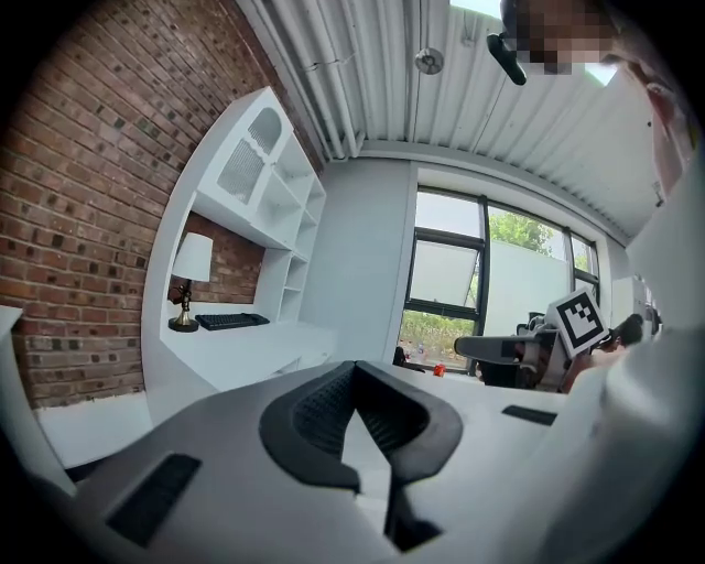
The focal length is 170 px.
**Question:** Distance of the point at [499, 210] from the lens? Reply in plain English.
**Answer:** Measured from the camera, the point at [499, 210] is 165.3 centimeters away.

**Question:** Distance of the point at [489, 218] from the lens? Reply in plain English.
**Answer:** Measured from the camera, the point at [489, 218] is 166.5 centimeters away.

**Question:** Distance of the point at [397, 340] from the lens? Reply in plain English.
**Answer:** Measured from the camera, the point at [397, 340] is 142.5 centimeters away.

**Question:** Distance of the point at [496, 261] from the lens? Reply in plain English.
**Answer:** Measured from the camera, the point at [496, 261] is 159.5 centimeters away.

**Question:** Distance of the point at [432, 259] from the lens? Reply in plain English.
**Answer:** Measured from the camera, the point at [432, 259] is 177.7 centimeters away.

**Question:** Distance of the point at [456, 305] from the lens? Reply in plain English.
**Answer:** Measured from the camera, the point at [456, 305] is 164.5 centimeters away.

